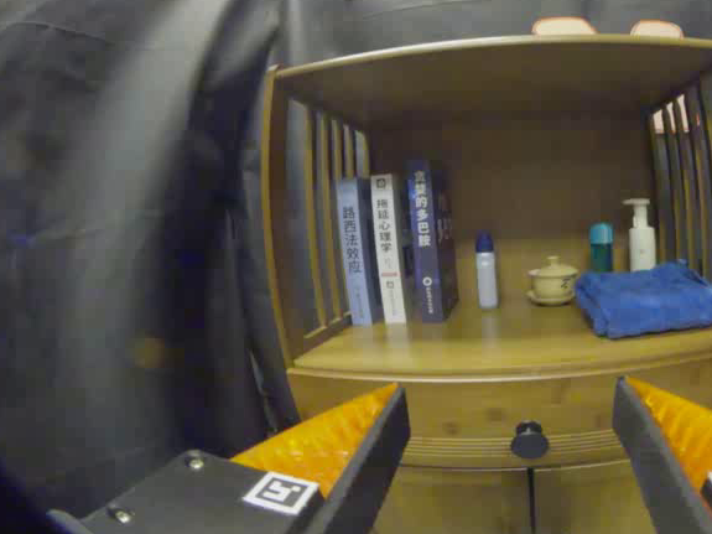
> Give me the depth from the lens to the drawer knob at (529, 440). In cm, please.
33.1
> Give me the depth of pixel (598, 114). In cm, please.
55.9
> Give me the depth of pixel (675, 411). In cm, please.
9.2
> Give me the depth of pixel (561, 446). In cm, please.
35.2
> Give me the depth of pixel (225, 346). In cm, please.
89.8
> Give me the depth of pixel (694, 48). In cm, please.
26.3
